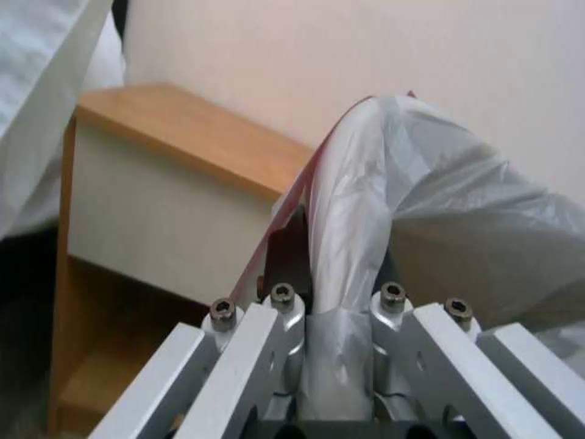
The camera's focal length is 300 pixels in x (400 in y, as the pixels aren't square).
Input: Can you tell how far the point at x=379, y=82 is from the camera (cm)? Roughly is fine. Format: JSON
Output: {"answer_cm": 65}
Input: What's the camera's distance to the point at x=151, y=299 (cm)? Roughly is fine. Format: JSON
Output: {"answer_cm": 73}
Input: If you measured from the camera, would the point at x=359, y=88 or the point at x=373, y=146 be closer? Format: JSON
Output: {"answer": "point at x=373, y=146"}
